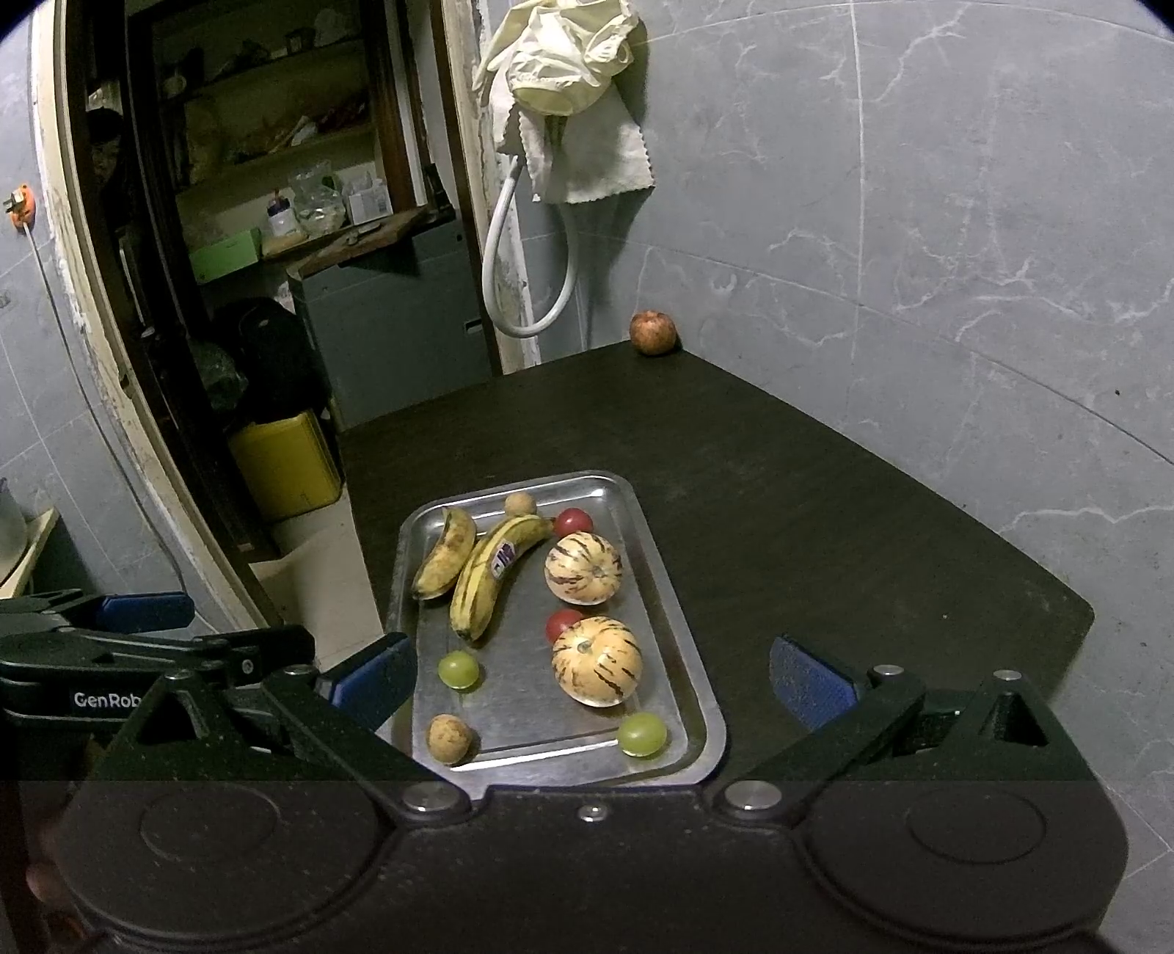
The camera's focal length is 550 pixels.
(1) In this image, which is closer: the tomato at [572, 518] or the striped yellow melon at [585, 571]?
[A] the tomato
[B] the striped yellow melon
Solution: [B]
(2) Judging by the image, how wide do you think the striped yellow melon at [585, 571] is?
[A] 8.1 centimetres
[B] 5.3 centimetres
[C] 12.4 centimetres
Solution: [B]
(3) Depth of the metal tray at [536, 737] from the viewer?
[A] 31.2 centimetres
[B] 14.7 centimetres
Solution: [A]
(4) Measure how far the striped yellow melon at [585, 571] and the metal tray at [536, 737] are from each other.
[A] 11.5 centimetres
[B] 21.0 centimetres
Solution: [A]
